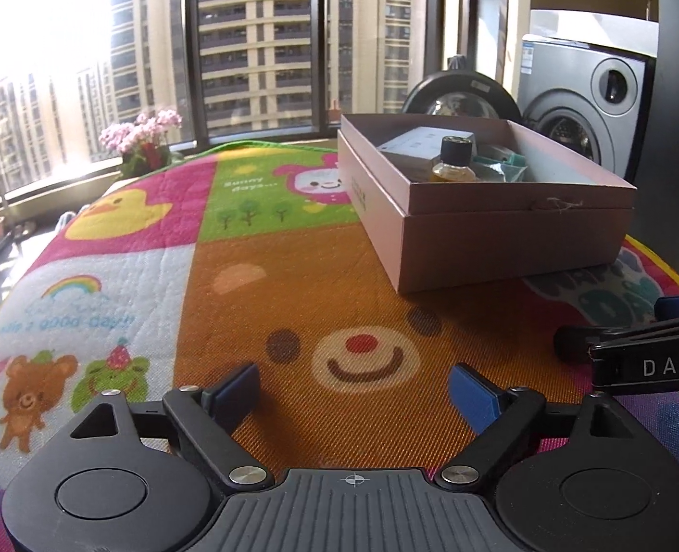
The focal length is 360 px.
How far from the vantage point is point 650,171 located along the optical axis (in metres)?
0.686

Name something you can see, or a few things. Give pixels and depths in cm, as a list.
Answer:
- cartoon play mat [276,274]: 22.3 cm
- pink cardboard box [511,245]: 19.6 cm

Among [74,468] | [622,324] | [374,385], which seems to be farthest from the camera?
[622,324]

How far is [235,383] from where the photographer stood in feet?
0.373

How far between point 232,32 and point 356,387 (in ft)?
6.470

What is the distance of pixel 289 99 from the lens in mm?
1806

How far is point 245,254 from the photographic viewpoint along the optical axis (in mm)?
243

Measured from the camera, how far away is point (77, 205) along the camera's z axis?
5.498 ft

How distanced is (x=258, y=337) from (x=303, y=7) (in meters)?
1.969

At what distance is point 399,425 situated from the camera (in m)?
0.136

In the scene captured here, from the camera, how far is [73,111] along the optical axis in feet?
4.994

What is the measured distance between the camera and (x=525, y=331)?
0.177 m

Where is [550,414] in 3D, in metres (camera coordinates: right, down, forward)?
(0.057, 0.038, 0.081)

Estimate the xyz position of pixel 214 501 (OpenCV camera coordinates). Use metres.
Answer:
(-0.023, 0.040, 0.053)

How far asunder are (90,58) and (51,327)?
84.18 inches

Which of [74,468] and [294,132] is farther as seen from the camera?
[294,132]

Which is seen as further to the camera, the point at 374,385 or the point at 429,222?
the point at 429,222

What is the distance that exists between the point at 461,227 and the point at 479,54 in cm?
177.9
